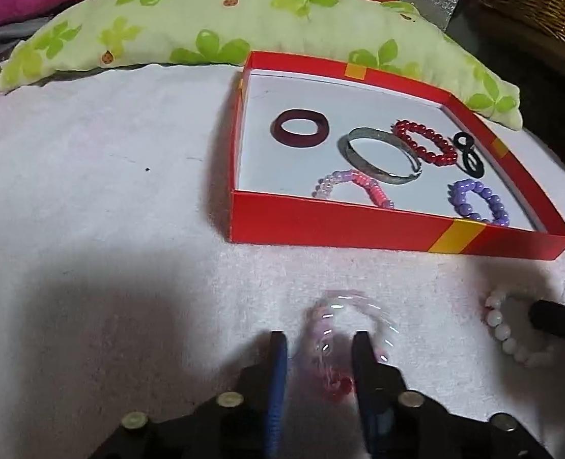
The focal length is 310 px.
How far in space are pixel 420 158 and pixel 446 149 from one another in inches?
1.61

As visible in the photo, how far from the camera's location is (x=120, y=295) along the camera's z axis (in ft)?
0.41

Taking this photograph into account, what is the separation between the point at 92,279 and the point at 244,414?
0.338 ft

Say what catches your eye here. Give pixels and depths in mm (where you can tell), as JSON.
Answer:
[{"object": "wicker basket", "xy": [556, 4]}, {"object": "green leaf-print pillow", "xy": [215, 19], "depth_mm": 327}, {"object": "red tray", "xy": [368, 228], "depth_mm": 150}]

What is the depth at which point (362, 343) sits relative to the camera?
4.17 inches

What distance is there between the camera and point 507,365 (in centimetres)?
12.2

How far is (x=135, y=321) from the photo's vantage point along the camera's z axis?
0.392ft

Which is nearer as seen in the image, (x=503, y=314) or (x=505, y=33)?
(x=503, y=314)

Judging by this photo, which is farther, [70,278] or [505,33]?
[505,33]

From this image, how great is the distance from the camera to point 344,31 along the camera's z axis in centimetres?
35.5

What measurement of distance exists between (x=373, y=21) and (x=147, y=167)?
369 mm

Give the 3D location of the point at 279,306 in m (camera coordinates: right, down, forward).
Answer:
(-0.002, 0.034, 0.134)

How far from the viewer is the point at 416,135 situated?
0.27 m

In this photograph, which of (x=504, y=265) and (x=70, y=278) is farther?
(x=504, y=265)

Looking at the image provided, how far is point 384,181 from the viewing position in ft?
0.67

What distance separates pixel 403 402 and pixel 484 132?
337 millimetres

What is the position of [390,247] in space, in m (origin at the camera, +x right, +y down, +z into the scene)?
(0.058, 0.009, 0.162)

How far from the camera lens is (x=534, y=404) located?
10.6cm
